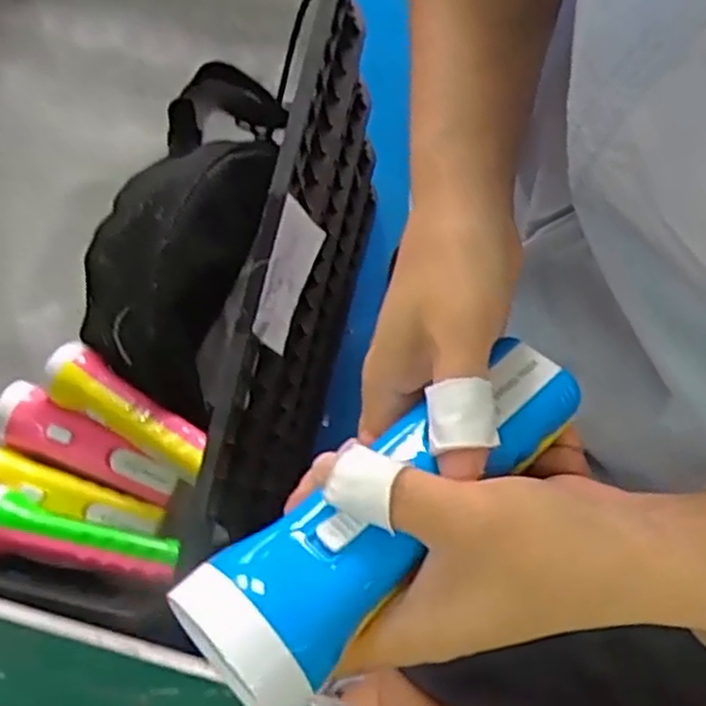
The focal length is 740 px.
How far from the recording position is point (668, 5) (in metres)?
0.209

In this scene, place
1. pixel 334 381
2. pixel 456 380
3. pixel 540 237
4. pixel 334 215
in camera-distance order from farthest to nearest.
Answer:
pixel 334 381 > pixel 334 215 > pixel 540 237 > pixel 456 380

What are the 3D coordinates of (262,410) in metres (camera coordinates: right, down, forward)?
(-0.081, 0.051, 0.661)

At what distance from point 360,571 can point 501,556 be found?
44mm

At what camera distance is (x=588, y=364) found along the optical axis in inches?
14.87

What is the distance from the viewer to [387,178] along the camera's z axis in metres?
1.054

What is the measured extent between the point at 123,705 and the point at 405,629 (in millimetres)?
126

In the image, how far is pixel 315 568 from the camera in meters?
0.229

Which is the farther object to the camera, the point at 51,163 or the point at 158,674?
the point at 51,163

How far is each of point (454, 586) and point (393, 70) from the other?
79.4 cm

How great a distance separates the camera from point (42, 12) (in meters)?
0.727

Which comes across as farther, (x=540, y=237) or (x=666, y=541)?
(x=540, y=237)

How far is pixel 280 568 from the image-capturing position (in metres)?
0.230

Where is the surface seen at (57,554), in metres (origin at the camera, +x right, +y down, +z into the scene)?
(-0.224, 0.153, 0.562)

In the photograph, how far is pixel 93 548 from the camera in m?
0.559

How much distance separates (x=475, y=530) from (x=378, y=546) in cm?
3.2

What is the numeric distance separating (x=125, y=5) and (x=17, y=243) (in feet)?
0.850

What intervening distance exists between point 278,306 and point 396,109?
19.24 inches

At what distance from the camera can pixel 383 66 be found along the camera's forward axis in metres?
0.890

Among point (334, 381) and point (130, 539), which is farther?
point (334, 381)

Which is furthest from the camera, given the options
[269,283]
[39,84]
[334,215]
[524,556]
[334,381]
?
[334,381]

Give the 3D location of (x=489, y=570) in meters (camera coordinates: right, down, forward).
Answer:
(0.042, 0.066, 0.223)

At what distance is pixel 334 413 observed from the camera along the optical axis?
1.084 m
